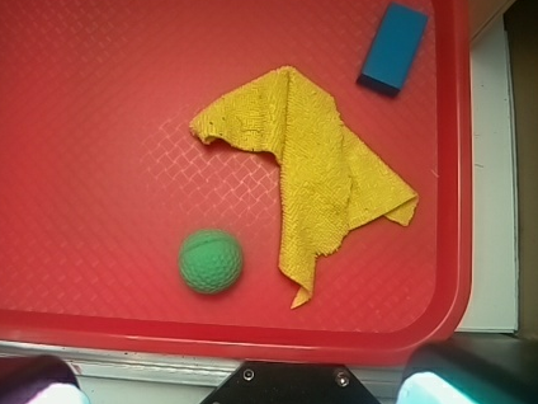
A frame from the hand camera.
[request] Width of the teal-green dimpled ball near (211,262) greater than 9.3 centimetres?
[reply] no
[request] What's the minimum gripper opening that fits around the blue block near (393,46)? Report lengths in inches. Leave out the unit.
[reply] 1.2
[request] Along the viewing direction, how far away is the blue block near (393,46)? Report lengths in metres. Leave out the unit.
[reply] 0.290
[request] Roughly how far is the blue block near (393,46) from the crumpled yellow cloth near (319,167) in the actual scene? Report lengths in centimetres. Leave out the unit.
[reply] 10.5
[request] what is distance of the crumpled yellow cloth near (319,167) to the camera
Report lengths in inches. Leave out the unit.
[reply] 11.0
